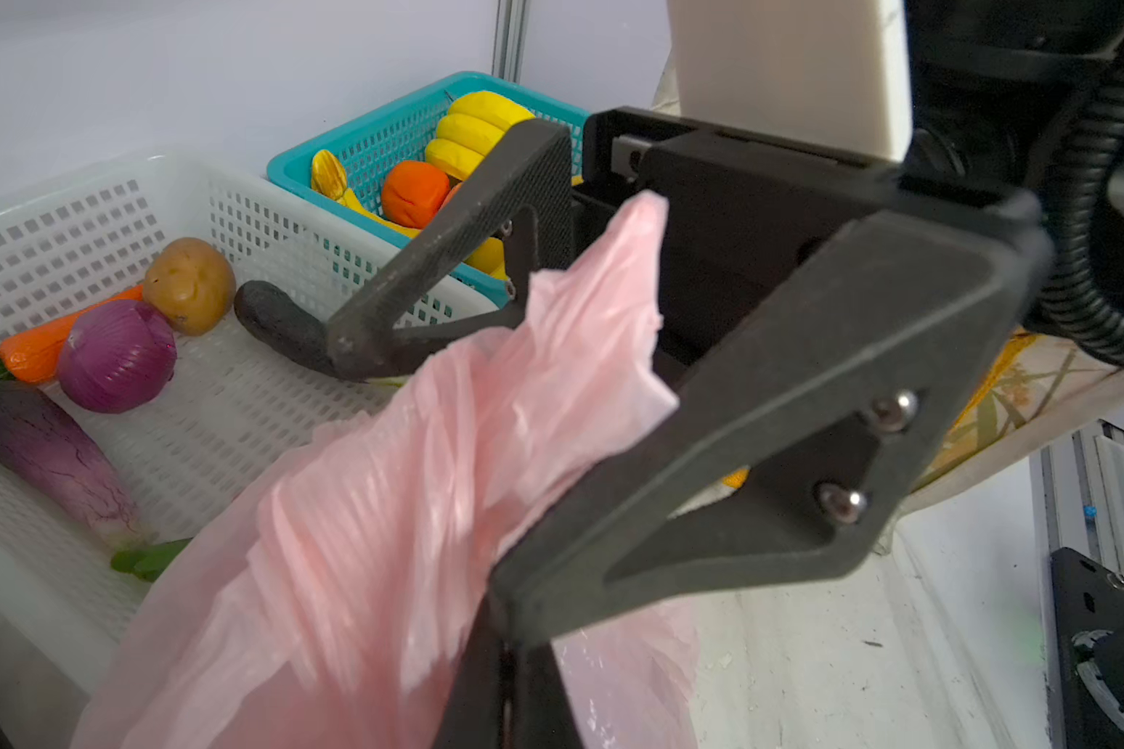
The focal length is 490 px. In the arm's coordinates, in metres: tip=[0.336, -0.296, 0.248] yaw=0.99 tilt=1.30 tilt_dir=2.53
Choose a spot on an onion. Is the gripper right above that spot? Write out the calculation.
Onion: at (115, 366)
Going straight down, the gripper lands at: (508, 630)
Offset right in the image ~ -0.240 m
Offset up in the image ~ 0.196 m
Image right, in the arm's axes = (cos(yaw), sin(yaw)) = (cos(0.99), sin(0.99)) = (0.549, 0.836)
Image up, in the arm's axes = (-sin(yaw), cos(yaw)) = (-0.836, 0.549)
Move = offset right * image right + offset up * image up = -0.240 * (0.549, 0.836) + 0.196 * (-0.836, 0.549) = (-0.296, -0.093) m
New position = tip + move = (0.336, -0.296) + (-0.296, -0.093) = (0.040, -0.389) m
Distance to move = sqrt((-0.296)**2 + (-0.093)**2) = 0.310 m
Lined up (within 0.02 m)? 0.310 >= 0.02, so no
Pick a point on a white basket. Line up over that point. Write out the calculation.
White basket: at (43, 252)
Going straight down, the gripper lands at: (508, 630)
Offset right in the image ~ -0.326 m
Offset up in the image ~ 0.276 m
Image right, in the arm's axes = (cos(yaw), sin(yaw)) = (cos(0.99), sin(0.99)) = (0.549, 0.836)
Image up, in the arm's axes = (-sin(yaw), cos(yaw)) = (-0.836, 0.549)
Move = offset right * image right + offset up * image up = -0.326 * (0.549, 0.836) + 0.276 * (-0.836, 0.549) = (-0.410, -0.121) m
New position = tip + move = (0.336, -0.296) + (-0.410, -0.121) = (-0.074, -0.417) m
Distance to move = sqrt((-0.410)**2 + (-0.121)**2) = 0.427 m
Lined up before moving (within 0.02 m)? 0.427 >= 0.02, so no
